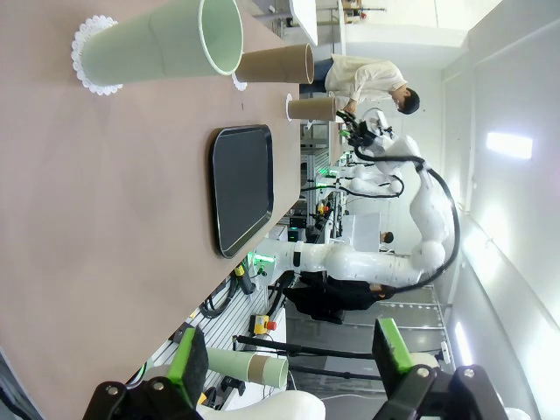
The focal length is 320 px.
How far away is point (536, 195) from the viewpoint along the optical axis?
1.852m

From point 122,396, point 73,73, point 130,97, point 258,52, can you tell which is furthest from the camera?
point 258,52

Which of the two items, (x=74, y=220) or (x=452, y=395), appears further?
(x=74, y=220)

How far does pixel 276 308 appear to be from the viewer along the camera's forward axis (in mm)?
1370

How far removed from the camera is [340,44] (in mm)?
3407

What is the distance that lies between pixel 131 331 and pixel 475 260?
3.713 metres

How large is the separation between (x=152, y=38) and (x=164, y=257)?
31.6 centimetres

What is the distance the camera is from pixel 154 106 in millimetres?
396

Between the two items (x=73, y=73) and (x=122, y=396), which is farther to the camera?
(x=73, y=73)

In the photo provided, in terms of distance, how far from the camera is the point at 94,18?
264mm

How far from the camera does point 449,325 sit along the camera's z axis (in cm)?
386.3

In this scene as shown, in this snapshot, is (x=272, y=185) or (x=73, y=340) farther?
(x=272, y=185)

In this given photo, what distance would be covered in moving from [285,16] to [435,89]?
4.297m

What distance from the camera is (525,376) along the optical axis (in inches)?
65.54

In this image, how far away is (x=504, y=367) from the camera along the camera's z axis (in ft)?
6.740

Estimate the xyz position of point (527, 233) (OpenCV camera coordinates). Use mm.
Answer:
(2028, 177, 1999)

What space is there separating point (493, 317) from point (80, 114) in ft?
11.344

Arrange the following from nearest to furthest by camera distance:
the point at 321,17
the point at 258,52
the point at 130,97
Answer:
the point at 130,97, the point at 258,52, the point at 321,17

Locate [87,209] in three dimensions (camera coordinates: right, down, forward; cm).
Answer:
(-20.8, -0.2, 30.0)

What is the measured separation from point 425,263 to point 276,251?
1.822 feet

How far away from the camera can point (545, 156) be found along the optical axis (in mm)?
1693

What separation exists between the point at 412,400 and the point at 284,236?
258.3cm

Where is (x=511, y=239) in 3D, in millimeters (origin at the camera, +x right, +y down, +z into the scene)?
(2098, 250, 2287)
